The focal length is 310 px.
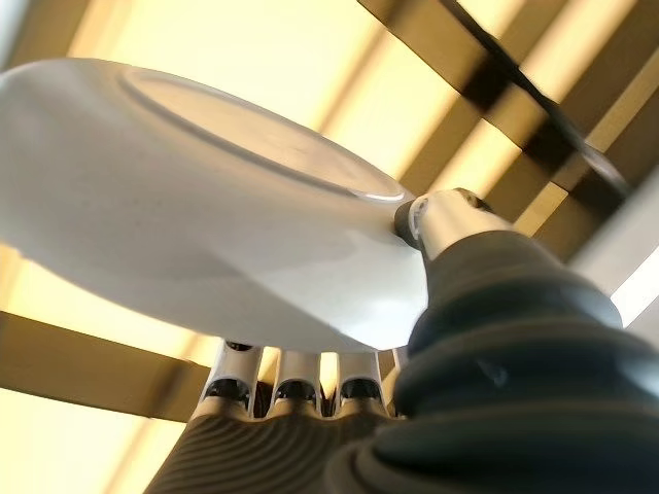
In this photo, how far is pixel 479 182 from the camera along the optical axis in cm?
43.9

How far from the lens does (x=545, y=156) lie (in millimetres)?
434

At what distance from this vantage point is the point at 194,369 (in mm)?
518

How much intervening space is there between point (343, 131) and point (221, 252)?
13.82 inches

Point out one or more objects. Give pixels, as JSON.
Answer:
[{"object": "plate", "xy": [196, 206]}]

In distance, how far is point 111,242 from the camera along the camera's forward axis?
0.070 meters

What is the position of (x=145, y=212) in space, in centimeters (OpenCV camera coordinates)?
(-4.0, -0.9, 7.1)

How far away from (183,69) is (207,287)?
13.66 inches

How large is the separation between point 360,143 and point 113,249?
1.207ft

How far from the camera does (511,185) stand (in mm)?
446

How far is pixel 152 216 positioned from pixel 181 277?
0.050 feet

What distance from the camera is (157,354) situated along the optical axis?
19.43 inches

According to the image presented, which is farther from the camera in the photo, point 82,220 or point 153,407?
point 153,407

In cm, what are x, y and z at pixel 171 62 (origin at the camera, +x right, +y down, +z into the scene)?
(-15.5, -19.6, 32.5)

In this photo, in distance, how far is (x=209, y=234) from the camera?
0.242 feet

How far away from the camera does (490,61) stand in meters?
0.373

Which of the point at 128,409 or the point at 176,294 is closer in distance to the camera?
the point at 176,294
